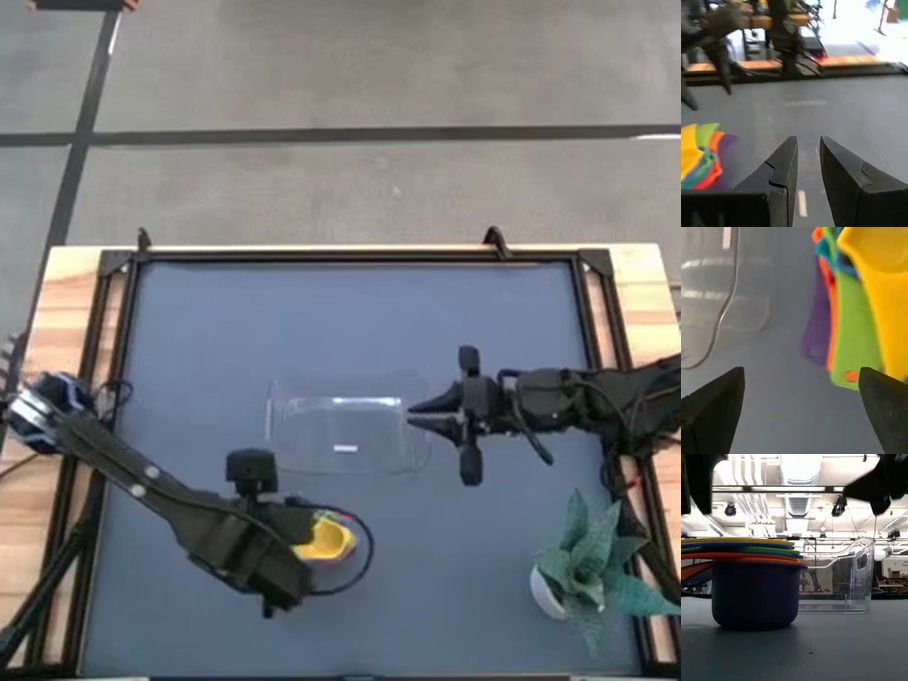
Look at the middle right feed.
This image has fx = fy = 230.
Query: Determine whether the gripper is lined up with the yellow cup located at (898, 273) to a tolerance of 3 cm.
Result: nope
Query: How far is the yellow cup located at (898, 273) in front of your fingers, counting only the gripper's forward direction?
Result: 2 in
